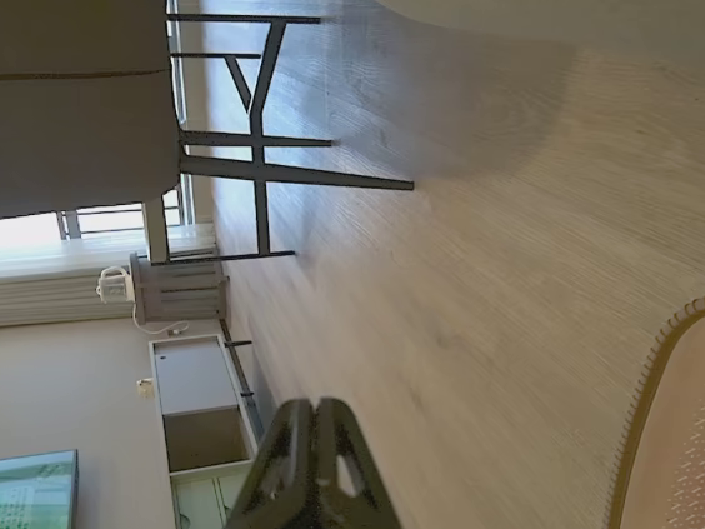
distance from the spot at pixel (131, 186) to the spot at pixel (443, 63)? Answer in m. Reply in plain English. Straight-line distance, the spot at pixel (131, 186) to the spot at pixel (443, 63): 0.525 m.
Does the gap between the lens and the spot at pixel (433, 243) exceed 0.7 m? yes
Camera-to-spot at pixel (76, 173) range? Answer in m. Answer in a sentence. From the viewpoint of this photo, the spot at pixel (76, 173) is 0.916 m away.
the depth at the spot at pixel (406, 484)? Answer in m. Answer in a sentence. The picture puts the spot at pixel (406, 484) at a depth of 1.277 m.
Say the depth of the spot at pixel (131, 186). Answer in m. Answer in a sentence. The spot at pixel (131, 186) has a depth from the camera of 0.974 m.
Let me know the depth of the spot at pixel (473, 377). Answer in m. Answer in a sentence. The spot at pixel (473, 377) lies at roughly 0.974 m from the camera.
